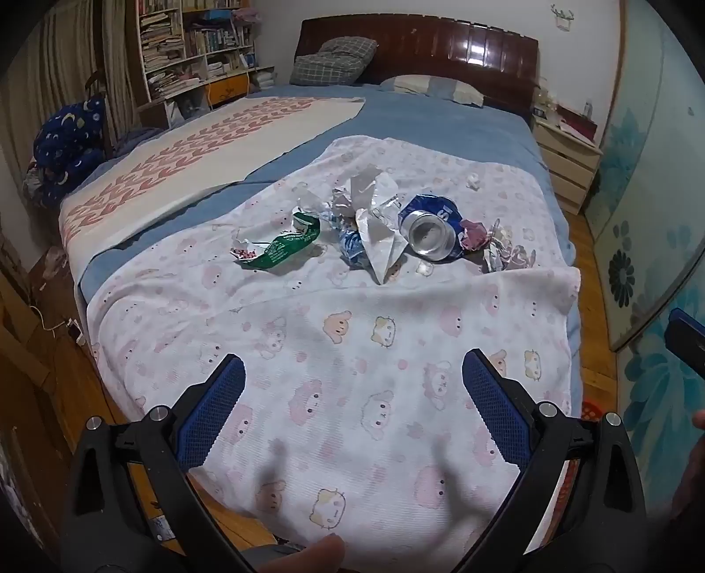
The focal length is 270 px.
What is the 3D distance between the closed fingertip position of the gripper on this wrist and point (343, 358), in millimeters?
82

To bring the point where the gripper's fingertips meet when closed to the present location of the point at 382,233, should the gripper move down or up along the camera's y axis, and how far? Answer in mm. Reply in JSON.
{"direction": "up", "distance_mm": 92}

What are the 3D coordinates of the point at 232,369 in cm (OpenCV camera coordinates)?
(-4.9, 3.5, 9.8)

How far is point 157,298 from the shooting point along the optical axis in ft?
0.87

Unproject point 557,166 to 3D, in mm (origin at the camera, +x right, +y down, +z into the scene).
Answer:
(1270, -724, 1212)

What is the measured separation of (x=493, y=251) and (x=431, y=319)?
13.3cm

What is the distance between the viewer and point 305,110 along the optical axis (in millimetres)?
967

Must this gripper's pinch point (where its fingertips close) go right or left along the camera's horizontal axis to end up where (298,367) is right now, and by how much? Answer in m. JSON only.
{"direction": "left", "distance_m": 0.043}

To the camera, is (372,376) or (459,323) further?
(459,323)

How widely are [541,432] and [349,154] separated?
1.964 feet

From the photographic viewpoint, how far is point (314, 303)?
237 mm

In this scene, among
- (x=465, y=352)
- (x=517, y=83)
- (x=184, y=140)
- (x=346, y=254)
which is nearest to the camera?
(x=465, y=352)

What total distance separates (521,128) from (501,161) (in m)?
0.69

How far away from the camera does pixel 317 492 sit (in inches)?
5.45

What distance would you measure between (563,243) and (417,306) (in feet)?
1.21

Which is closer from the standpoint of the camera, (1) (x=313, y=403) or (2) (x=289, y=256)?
(1) (x=313, y=403)

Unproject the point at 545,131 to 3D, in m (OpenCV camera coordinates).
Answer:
(1.142, -0.898, 1.116)

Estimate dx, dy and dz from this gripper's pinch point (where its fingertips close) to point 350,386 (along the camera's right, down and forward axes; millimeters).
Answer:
(-2, 43, 62)

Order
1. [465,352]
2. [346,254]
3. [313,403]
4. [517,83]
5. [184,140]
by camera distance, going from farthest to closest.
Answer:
1. [517,83]
2. [184,140]
3. [346,254]
4. [465,352]
5. [313,403]

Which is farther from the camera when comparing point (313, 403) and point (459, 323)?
point (459, 323)

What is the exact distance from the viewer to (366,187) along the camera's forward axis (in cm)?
31.1

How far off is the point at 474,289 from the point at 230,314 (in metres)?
0.25

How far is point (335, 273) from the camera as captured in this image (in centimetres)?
32.2

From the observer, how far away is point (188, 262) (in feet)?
1.07

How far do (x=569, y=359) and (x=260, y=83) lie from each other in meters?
2.67

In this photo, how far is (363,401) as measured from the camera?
0.605 ft

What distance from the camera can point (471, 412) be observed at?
0.18 m
